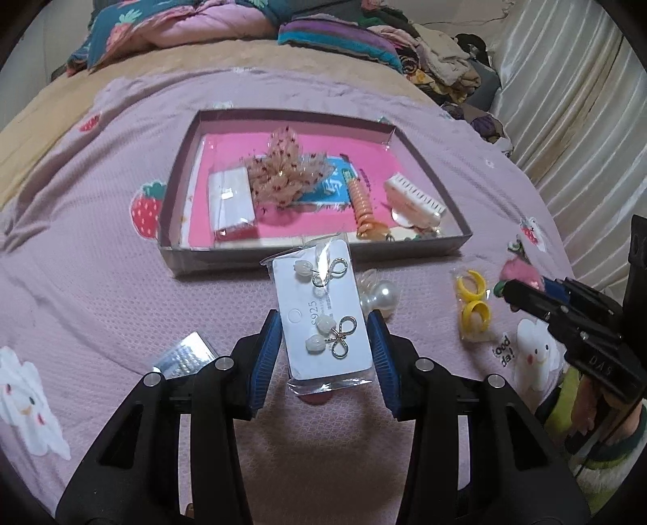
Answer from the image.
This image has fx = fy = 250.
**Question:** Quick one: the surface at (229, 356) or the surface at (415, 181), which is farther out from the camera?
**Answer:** surface at (415, 181)

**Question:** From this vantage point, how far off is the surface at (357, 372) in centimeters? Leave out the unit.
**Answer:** 10.6

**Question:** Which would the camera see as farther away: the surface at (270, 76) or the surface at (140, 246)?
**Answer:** surface at (270, 76)

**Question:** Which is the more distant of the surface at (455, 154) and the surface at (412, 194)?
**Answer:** surface at (455, 154)

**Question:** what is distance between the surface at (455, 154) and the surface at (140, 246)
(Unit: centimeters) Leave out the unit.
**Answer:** 54.3

